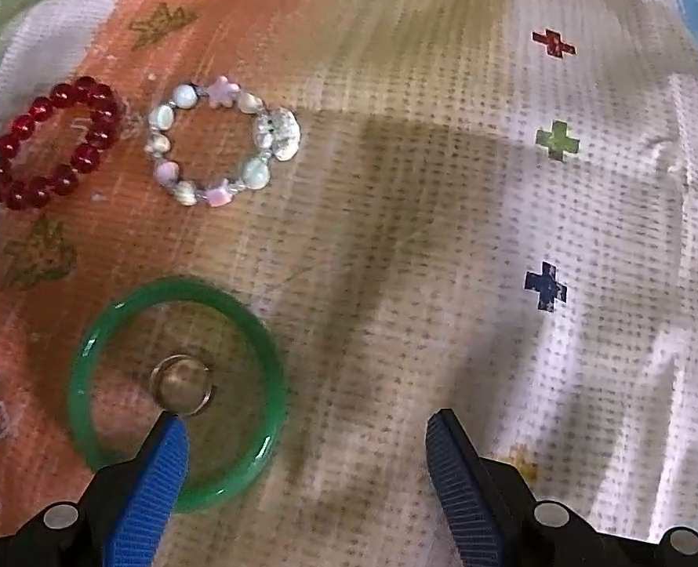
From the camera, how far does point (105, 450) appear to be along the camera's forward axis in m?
0.14

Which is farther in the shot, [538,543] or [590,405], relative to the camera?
[590,405]

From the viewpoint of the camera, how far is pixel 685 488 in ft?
0.40

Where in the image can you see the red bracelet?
(56, 144)

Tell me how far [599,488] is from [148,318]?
0.513 ft

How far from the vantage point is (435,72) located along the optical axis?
179 mm

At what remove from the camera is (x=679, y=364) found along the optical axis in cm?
13.6

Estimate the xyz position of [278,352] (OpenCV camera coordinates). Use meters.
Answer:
(-0.021, 0.021, 0.145)

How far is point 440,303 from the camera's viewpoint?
148mm

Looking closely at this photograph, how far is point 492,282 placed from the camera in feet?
0.49

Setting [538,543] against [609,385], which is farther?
[609,385]

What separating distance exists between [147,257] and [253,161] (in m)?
0.05

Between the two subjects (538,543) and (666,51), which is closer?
(538,543)

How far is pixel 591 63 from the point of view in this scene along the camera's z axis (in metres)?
0.18

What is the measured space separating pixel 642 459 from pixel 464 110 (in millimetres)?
138

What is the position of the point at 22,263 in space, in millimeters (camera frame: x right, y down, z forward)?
(-134, -10, 167)

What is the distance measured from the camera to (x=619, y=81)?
0.17 m

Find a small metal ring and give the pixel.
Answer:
(182, 382)

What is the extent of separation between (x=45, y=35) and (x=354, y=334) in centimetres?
25.5
